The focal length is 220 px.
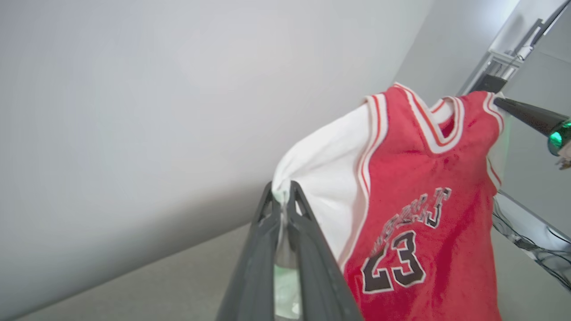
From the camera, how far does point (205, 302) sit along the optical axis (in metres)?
0.265

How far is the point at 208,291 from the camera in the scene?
276mm

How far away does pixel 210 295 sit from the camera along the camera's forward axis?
272 mm

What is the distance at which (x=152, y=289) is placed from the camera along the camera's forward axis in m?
0.266
